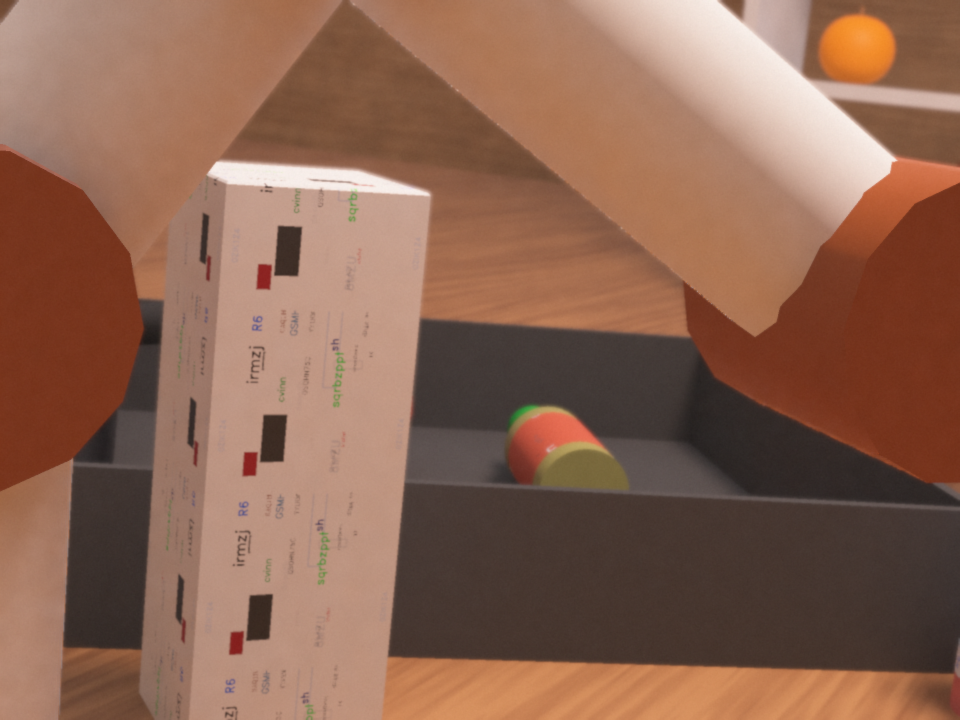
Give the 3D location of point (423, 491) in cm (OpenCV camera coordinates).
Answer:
(-2.3, 5.3, 65.0)

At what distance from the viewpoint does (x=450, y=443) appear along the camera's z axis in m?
1.02

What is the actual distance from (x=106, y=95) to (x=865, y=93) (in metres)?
1.38

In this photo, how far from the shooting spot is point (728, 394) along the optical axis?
1016 mm

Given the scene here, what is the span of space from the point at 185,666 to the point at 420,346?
518 millimetres

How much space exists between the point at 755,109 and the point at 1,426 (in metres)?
0.20

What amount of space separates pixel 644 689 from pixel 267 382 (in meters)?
0.23

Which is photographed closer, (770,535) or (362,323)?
(362,323)

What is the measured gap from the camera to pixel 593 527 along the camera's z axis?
0.67m

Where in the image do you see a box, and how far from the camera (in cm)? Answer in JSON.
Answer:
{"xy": [281, 444], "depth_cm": 52.9}

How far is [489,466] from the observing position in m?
0.97

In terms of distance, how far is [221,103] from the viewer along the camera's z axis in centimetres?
39.8

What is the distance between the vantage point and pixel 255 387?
0.52 m

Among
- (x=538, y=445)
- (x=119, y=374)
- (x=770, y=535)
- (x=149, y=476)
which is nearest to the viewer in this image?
(x=119, y=374)

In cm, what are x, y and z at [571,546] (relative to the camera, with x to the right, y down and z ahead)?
(3.8, 7.8, 66.6)

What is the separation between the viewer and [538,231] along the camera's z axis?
234.0 centimetres

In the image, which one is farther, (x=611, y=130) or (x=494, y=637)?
(x=494, y=637)

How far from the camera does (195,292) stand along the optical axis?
1.754ft
